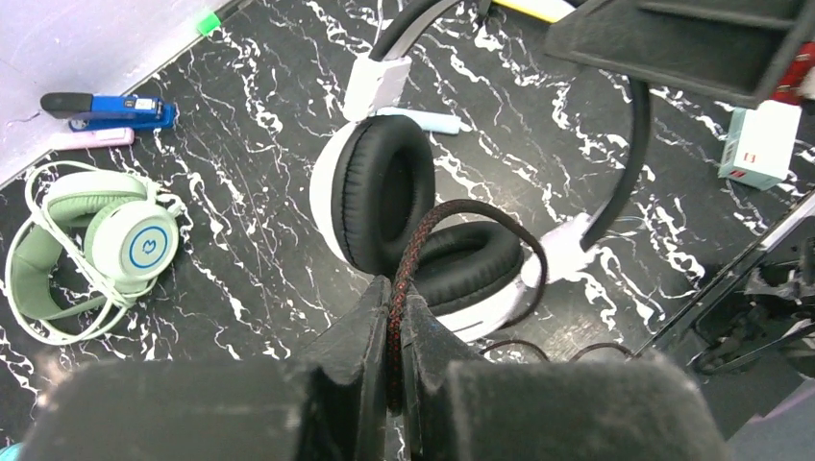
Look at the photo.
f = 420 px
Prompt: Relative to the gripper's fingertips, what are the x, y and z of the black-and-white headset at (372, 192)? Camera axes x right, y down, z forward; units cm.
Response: (-1.3, -4.1, 7.8)

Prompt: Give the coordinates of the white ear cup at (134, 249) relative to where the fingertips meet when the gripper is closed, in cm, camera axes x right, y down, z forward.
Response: (-29.8, -0.1, 31.6)

